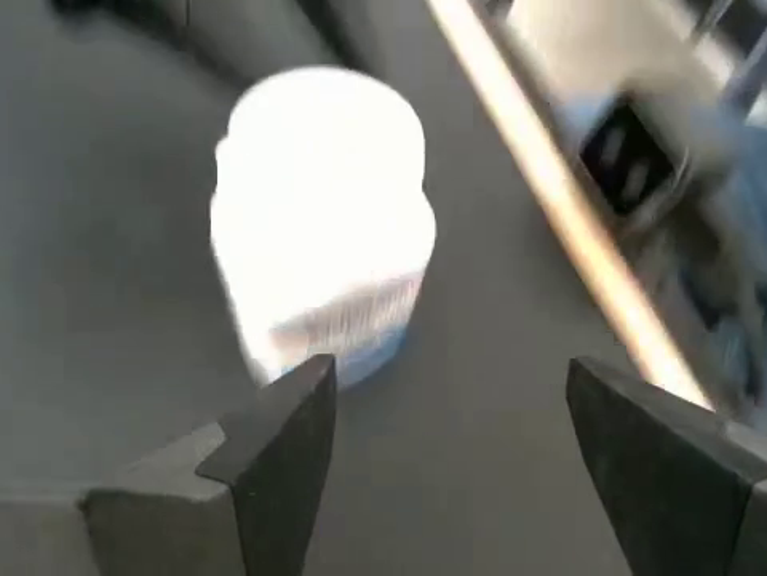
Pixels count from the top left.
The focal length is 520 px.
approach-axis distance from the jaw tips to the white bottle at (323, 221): 1.2 cm.
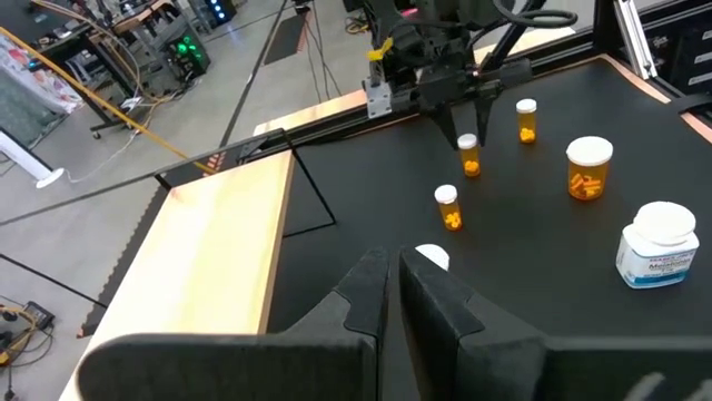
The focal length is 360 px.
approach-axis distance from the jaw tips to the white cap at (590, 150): 31.1 cm.
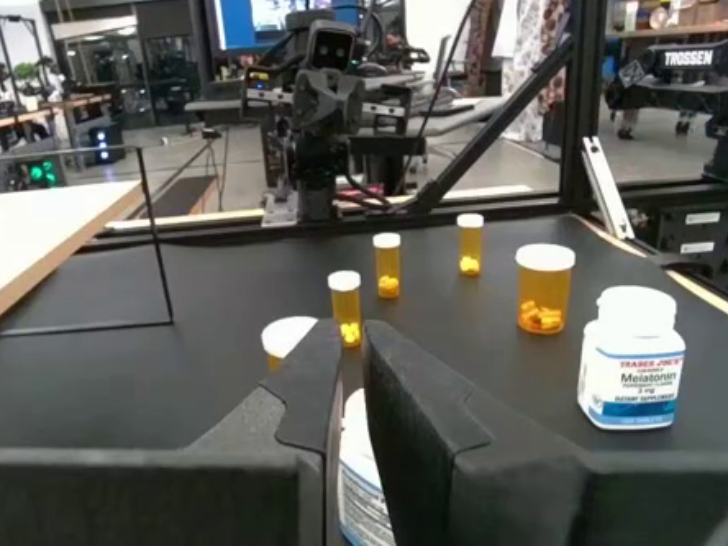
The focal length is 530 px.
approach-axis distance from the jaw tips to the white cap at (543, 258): 31.6 cm.
